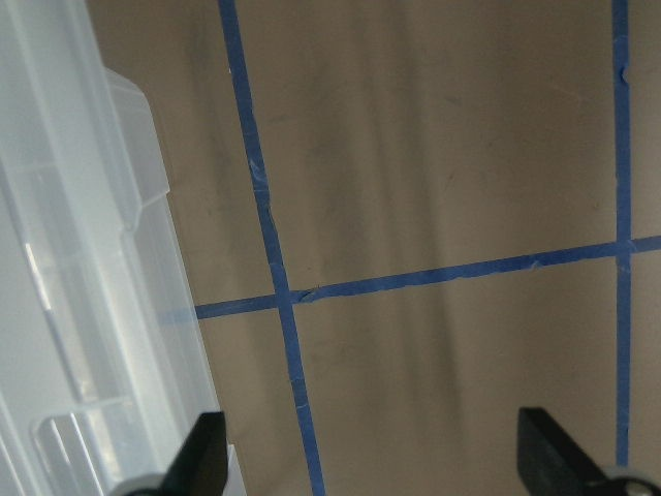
Compared with pixel x=532, y=20, is pixel x=572, y=417 farther from the camera? Reply YES or NO. YES
Does pixel x=549, y=130 lie beyond 0.7 m of the camera? Reply YES or NO. NO
distance pixel x=549, y=130 and pixel x=348, y=323
Reply in plain English. That's roughly 0.185 m.
Pixel x=533, y=218 — depth? Reply in plain English. About 0.324 m.
